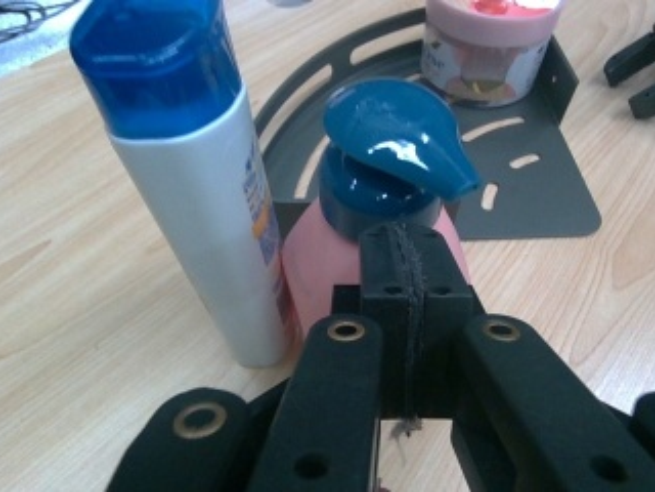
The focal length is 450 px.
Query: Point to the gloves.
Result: Not in frame.
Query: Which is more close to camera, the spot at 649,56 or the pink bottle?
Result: The pink bottle.
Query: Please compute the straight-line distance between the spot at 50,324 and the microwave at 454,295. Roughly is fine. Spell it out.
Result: Not in view.
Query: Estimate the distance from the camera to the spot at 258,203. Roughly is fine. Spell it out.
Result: Fifteen centimetres.
